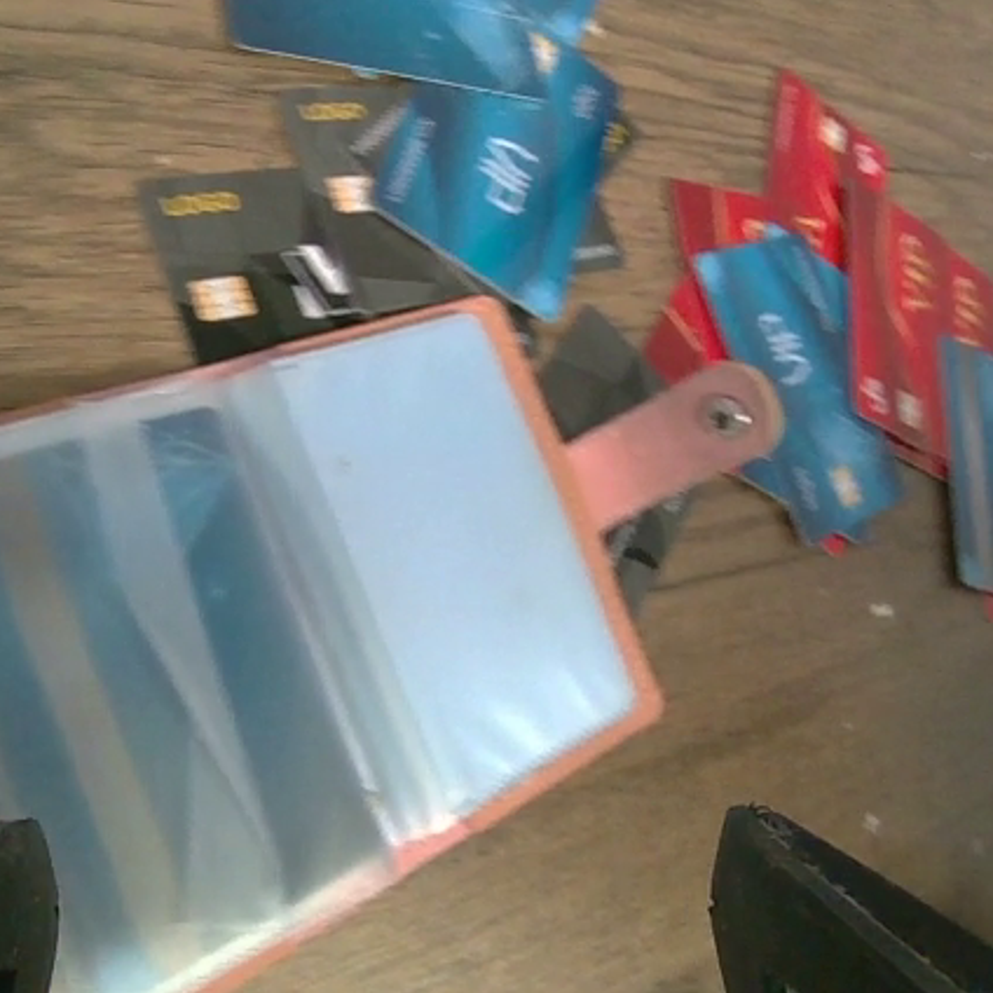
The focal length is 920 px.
Sweeping the gripper from the image's right edge toward its left edge, which object does it meet first, the blue credit card near [488, 179] or the red card near [820, 148]?
A. the blue credit card B. the red card
Answer: B
As the camera sees it, on which side, right or left, is the red card near [820, 148] free to be touched without a sideways swipe also catching the blue credit card near [488, 179]?
A. left B. right
Answer: B
